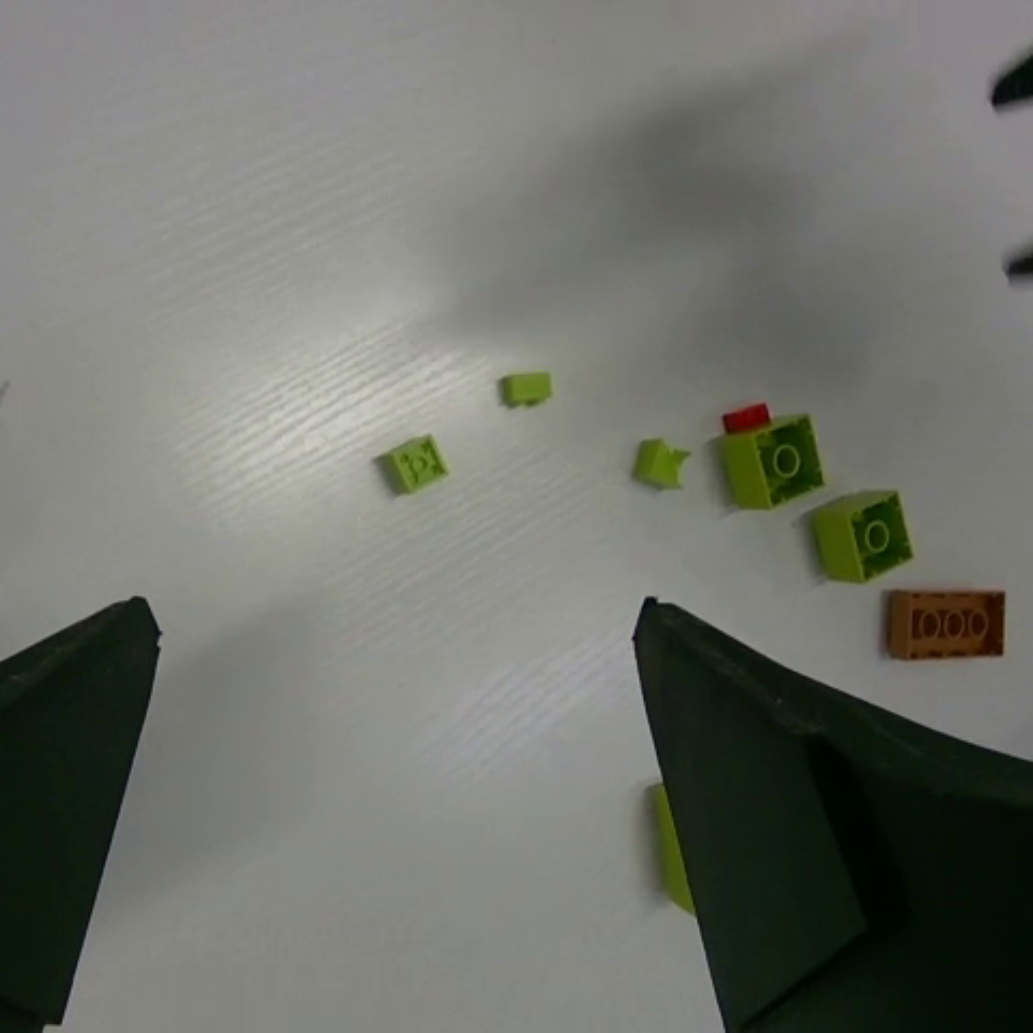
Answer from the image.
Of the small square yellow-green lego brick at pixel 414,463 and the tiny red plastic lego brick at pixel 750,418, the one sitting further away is the tiny red plastic lego brick.
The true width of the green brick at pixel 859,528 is 38mm.
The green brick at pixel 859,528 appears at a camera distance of 357mm.
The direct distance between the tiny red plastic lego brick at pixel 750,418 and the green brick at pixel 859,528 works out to 68mm.
